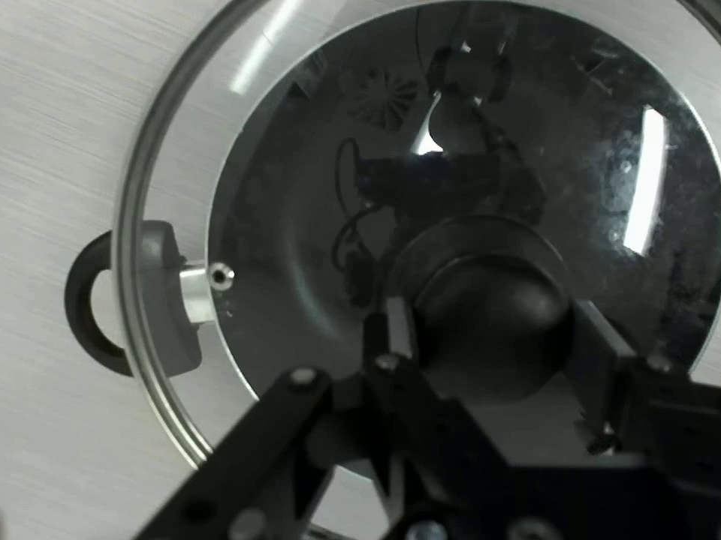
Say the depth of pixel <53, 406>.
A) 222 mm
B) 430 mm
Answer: B
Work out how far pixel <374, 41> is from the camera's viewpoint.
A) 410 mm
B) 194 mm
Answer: B
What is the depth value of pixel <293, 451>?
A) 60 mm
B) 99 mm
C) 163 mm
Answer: B
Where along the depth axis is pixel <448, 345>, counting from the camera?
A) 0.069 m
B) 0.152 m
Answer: B
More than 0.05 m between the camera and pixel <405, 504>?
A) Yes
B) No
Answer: A
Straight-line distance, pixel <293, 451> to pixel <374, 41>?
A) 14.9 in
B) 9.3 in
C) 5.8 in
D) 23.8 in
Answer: C
